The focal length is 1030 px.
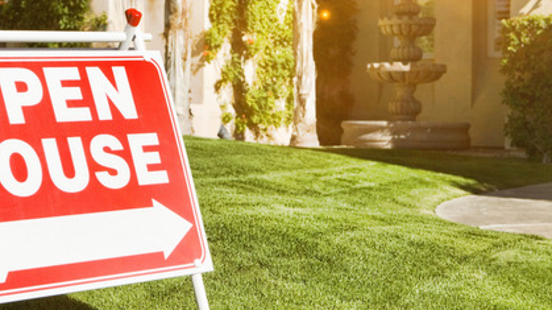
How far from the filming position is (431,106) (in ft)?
60.0

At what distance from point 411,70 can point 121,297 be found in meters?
11.8

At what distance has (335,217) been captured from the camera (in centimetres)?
690

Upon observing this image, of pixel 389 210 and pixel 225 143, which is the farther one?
pixel 225 143

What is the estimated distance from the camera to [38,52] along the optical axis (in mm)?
3716

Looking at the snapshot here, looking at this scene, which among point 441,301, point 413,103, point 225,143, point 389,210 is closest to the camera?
point 441,301

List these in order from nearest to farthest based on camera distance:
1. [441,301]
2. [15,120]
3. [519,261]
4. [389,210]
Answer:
[15,120]
[441,301]
[519,261]
[389,210]

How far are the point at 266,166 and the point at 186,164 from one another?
6.08 meters

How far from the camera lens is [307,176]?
9.74 metres

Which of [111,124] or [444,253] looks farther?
[444,253]

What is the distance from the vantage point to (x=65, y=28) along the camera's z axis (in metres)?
14.7

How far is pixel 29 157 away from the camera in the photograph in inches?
142

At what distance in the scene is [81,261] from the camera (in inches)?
141

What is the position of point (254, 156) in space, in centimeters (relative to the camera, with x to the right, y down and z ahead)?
(-22, 1, 1069)

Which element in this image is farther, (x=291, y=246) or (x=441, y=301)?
(x=291, y=246)

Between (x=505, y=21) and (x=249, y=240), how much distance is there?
387 inches

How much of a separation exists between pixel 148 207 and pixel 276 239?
7.41 ft

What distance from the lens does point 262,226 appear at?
6.27m

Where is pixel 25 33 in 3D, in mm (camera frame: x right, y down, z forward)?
(-886, -429, 3625)

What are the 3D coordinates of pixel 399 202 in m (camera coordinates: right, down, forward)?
(1.05, 0.40, 8.79)

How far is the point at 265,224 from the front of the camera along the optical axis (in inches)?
248

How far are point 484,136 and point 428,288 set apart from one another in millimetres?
13033

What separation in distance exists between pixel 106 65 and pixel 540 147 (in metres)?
11.5
